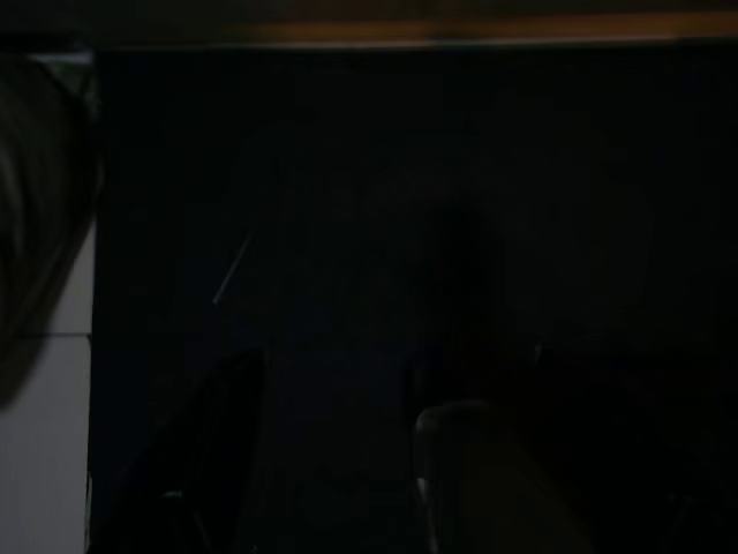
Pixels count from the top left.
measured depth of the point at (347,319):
65.5 centimetres.
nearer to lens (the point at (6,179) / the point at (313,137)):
The point at (6,179).
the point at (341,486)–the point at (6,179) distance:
56.0 centimetres.
